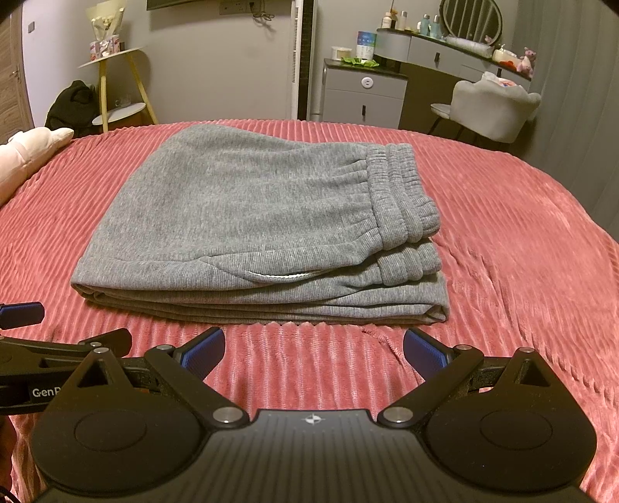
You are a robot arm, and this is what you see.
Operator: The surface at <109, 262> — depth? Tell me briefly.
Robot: The surface at <109, 262> lies at roughly 19.1 centimetres from the camera.
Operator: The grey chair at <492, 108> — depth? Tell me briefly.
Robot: The grey chair at <492, 108> lies at roughly 99.8 centimetres from the camera.
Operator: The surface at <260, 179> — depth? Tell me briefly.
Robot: The surface at <260, 179> lies at roughly 30.2 centimetres from the camera.
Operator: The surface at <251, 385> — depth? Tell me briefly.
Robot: The surface at <251, 385> lies at roughly 18.4 centimetres from the camera.
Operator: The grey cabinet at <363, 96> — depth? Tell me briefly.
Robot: The grey cabinet at <363, 96> lies at roughly 126.3 centimetres from the camera.
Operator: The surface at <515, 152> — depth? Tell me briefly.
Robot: The surface at <515, 152> lies at roughly 124.0 centimetres from the camera.
